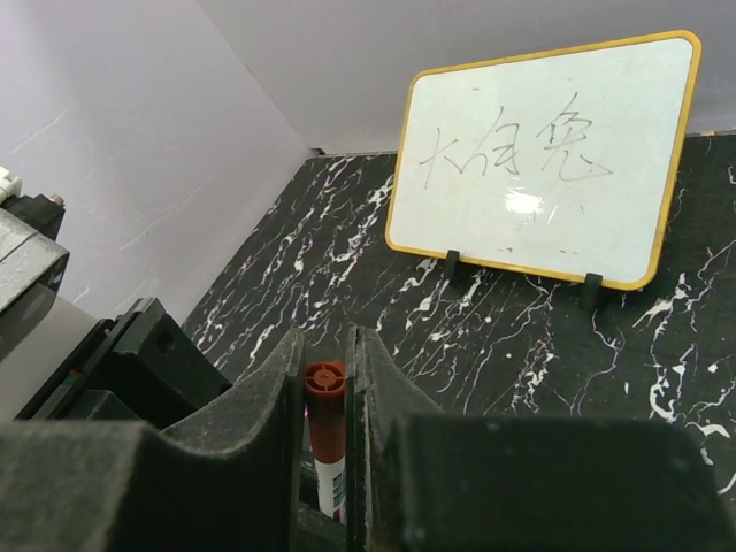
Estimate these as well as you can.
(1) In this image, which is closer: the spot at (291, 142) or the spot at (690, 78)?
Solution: spot at (690, 78)
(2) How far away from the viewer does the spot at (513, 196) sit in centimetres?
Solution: 49.2
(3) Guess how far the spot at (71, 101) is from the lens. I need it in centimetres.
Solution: 67.7
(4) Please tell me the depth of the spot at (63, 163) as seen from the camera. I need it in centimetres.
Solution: 67.9
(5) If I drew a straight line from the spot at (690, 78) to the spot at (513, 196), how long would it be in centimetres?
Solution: 16.6
